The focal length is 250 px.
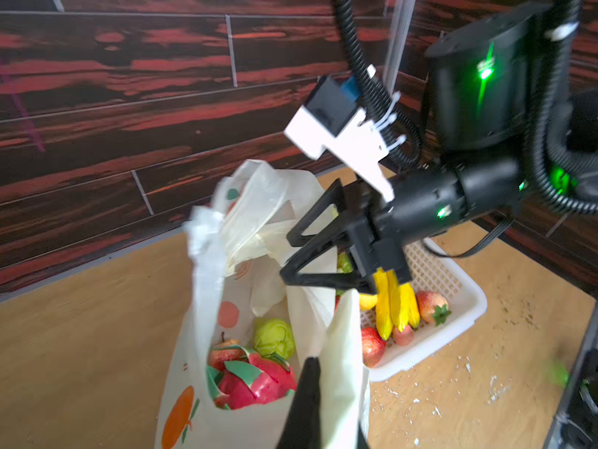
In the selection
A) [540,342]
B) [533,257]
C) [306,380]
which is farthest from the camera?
[533,257]

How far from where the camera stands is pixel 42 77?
0.388m

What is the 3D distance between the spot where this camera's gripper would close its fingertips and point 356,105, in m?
0.141

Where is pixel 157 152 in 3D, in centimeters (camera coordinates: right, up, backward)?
(-27.6, 13.2, -52.5)

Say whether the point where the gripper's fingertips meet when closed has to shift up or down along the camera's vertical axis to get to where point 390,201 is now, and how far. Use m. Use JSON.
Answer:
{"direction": "up", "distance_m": 0.068}

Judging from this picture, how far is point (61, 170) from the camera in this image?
0.456 meters

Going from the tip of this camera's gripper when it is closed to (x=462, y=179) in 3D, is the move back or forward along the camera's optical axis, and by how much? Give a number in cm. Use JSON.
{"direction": "forward", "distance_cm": 8.0}

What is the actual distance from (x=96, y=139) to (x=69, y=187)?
95 millimetres

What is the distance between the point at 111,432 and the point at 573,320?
32.47 inches

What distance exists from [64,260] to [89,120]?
278mm

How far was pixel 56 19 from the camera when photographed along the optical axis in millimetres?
366

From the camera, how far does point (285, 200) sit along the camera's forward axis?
10.92 inches

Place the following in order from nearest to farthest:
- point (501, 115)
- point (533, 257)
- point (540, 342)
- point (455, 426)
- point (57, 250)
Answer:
point (501, 115)
point (455, 426)
point (540, 342)
point (57, 250)
point (533, 257)

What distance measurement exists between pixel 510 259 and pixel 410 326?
1.220 feet

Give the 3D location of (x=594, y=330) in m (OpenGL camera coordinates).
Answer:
(0.590, -0.198, -0.448)

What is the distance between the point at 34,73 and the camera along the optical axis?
0.382 metres

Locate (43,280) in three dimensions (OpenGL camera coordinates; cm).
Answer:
(-49.2, -10.2, -53.1)

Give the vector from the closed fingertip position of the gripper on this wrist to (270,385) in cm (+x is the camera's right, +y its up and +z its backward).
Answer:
(-4.1, -13.2, -21.5)

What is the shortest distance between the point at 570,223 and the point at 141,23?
93.1cm

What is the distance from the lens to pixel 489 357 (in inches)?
16.46

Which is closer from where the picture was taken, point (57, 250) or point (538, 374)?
point (538, 374)

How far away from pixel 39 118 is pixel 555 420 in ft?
2.925

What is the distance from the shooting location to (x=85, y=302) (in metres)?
0.488

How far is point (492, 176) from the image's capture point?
16.7cm

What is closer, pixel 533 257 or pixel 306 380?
pixel 306 380

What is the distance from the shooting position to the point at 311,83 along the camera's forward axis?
0.640 m

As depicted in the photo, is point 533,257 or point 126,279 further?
point 533,257
